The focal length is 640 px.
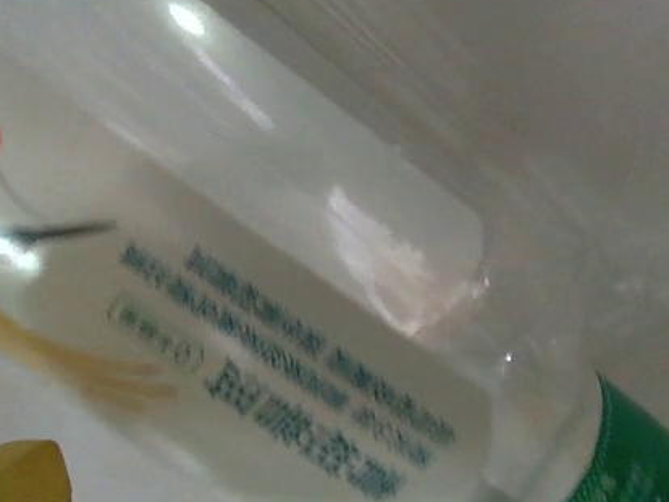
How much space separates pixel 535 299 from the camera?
0.138 m

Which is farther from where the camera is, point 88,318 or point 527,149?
point 527,149

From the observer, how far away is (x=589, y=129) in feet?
0.396

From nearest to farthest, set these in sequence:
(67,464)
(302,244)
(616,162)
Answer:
(616,162), (302,244), (67,464)

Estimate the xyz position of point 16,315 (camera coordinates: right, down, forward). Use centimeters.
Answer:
(-4.1, 0.8, 8.5)

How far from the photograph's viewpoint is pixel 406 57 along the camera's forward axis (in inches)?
4.83

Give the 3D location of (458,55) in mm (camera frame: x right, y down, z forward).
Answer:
(24, -38, 120)

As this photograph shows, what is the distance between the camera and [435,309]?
14.5 cm

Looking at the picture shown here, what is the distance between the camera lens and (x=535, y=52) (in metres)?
0.117

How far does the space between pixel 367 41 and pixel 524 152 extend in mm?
38

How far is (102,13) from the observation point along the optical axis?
0.133 m

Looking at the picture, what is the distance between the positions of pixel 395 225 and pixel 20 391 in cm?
12.1

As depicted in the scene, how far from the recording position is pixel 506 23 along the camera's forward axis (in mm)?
116

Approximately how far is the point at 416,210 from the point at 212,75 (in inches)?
2.01

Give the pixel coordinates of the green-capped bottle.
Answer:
(262, 346)

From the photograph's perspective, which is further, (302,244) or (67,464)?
(67,464)

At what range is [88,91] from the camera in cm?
14.1

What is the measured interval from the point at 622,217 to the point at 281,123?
73mm
